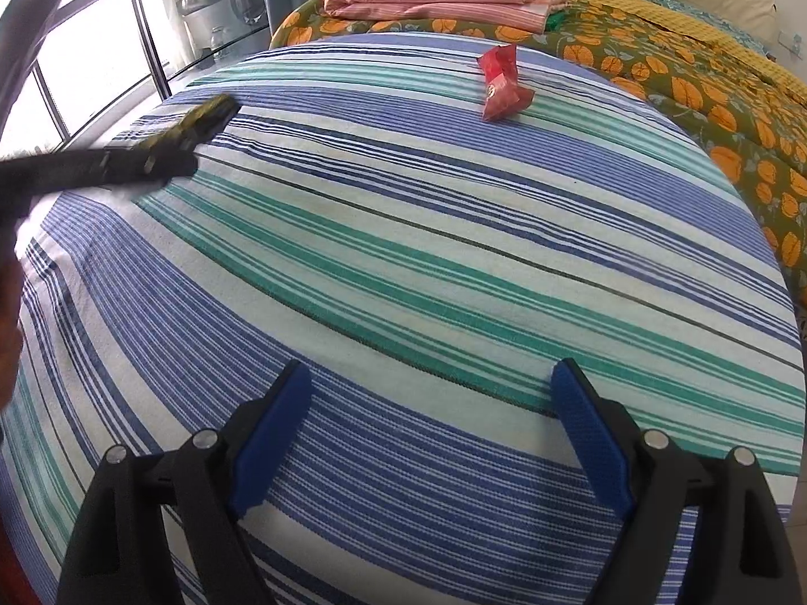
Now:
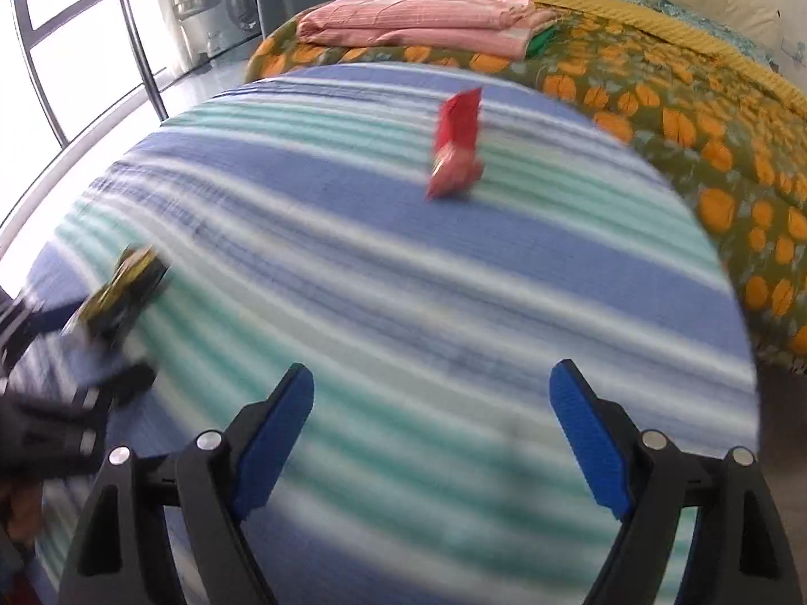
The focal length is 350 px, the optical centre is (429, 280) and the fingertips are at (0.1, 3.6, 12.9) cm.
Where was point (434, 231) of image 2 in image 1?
[494, 142]
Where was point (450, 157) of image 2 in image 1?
[502, 86]
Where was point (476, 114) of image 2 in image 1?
[516, 63]
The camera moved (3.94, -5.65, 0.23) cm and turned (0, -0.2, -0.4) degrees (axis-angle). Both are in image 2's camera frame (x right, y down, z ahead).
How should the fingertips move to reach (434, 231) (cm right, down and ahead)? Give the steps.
Same point in image 1: (494, 142)
Lens distortion: too large to triangulate
Estimated depth ≈ 20.2 cm
Right of the camera = (x - centre x) · depth / focal length = (434 - 429) · 20.2 / 350 = 0.3 cm
Down from the camera = (y - centre y) · depth / focal length = (231 - 280) · 20.2 / 350 = -2.8 cm
From the fingertips = (right, down, depth) - fingertips = (0.3, -2.8, 20.2) - (0.1, 3.6, 12.9) = (0.2, -6.4, 7.3) cm
If I closed now, would that point be between the fingertips? no
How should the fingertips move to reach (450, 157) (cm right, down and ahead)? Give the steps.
Same point in image 1: (502, 86)
Lens distortion: too large to triangulate
Estimated depth ≈ 20.3 cm
Right of the camera ≈ 1.3 cm
Down from the camera ≈ -7.5 cm
From the fingertips = (right, down, depth) - fingertips = (1.3, -7.5, 20.3) - (0.1, 3.6, 12.9) = (1.2, -11.1, 7.4) cm
If I closed now, would that point be between the fingertips? no
